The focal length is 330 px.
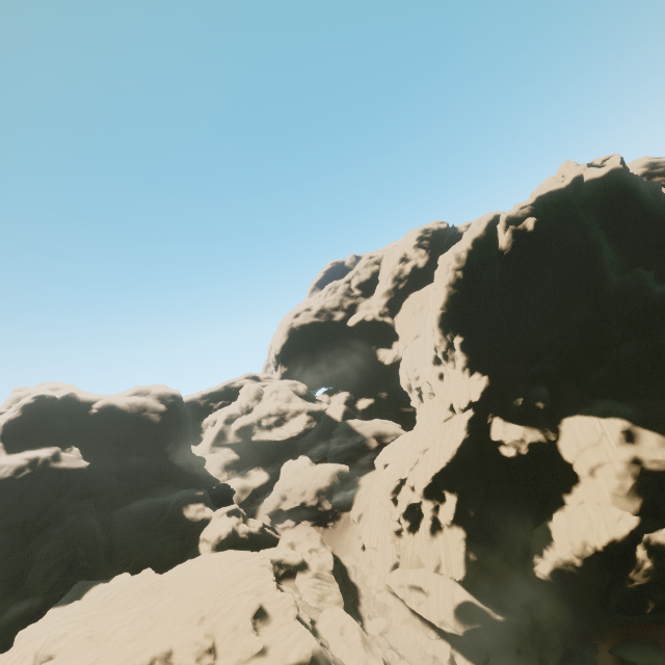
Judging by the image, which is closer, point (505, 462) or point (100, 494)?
point (505, 462)

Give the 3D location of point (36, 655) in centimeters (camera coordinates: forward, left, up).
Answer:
(2819, 2506, -2735)

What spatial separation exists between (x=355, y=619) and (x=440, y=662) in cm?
1042

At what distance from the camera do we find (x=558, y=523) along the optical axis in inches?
1200

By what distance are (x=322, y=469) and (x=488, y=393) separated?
146 ft

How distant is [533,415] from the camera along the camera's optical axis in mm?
37188

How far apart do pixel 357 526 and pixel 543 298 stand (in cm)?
4342

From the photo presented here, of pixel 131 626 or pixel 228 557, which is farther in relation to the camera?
pixel 228 557

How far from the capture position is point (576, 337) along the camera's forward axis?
40250 millimetres

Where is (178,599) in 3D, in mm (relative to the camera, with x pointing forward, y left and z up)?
(34031, 15793, -27278)

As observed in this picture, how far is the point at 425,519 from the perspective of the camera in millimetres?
40625

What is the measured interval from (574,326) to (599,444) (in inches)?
609

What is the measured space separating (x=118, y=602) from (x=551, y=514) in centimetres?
4527

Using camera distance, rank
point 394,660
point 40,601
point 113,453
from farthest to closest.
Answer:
point 113,453
point 40,601
point 394,660

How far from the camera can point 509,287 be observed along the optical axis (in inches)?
1516

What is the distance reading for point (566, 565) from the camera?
96.9ft

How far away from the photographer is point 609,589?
28312 millimetres

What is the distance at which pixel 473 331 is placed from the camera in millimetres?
41188

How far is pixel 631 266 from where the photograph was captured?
41938mm

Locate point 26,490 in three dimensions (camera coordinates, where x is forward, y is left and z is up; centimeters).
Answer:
(4584, 4219, -2185)

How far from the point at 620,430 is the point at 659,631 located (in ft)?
53.7

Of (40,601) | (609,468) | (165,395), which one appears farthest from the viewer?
(165,395)
